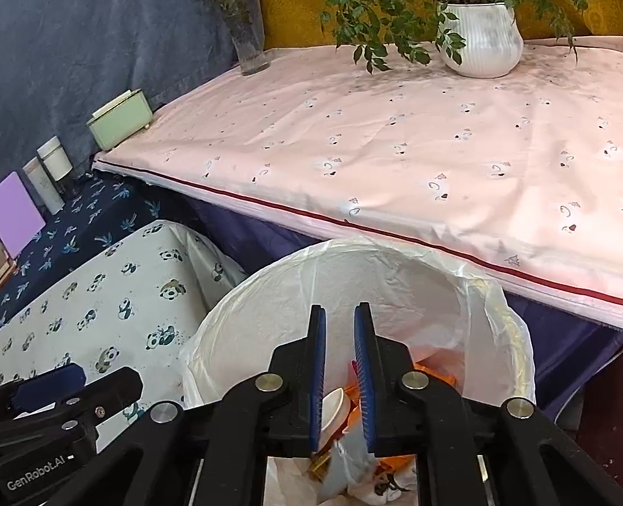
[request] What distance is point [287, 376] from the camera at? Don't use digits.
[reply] Three inches.
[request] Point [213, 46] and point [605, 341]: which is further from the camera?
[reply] Point [213, 46].
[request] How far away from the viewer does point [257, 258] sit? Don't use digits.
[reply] Thirty-three inches.
